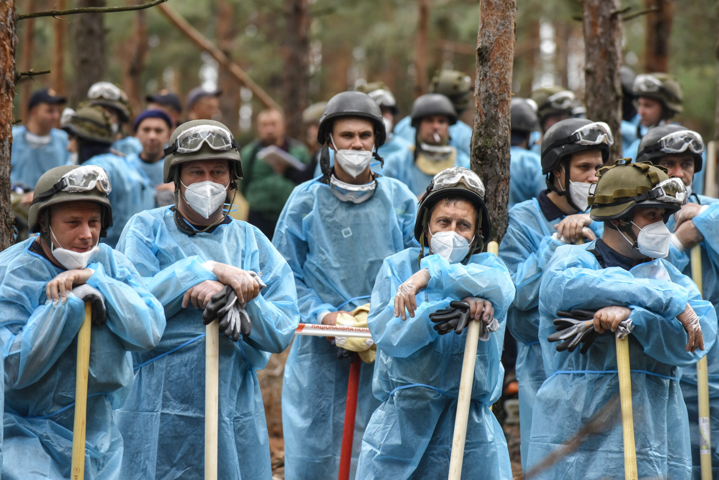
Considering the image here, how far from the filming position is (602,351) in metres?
8.87

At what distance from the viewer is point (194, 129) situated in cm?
935

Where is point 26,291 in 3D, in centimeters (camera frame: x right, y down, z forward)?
(-157, 24, 798)

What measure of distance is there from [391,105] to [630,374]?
1138 centimetres

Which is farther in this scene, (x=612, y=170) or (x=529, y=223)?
(x=529, y=223)

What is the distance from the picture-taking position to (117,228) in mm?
16000

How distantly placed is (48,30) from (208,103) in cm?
2011

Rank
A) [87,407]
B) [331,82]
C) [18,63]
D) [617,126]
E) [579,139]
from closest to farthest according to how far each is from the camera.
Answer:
[87,407], [579,139], [617,126], [18,63], [331,82]

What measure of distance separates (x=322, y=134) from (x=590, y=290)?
11.8 ft

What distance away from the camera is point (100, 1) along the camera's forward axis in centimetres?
2322

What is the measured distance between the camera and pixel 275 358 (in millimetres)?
20156

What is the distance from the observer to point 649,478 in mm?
8437

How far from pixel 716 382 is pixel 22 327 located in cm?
465

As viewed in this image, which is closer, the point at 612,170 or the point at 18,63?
the point at 612,170

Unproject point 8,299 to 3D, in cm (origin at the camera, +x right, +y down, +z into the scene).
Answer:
(-163, 28, 788)

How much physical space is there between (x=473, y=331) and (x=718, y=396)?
2.88 meters

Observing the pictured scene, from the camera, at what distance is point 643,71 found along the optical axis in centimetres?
2689

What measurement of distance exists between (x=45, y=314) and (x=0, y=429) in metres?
0.66

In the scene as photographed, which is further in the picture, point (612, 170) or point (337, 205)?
point (337, 205)

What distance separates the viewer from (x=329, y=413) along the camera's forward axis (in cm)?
1122

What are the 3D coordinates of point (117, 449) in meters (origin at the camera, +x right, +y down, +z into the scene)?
(-1.21, 1.05, 8.46)

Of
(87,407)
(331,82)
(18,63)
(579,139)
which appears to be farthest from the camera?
(331,82)

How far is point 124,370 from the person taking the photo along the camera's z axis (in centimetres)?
834
